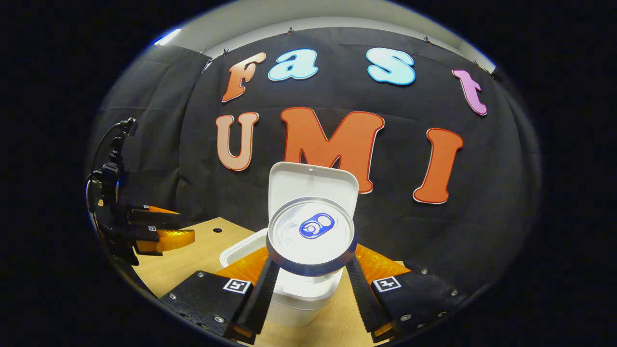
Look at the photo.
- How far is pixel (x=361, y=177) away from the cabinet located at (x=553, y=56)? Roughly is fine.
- cabinet not found
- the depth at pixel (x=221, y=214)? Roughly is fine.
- 80 cm
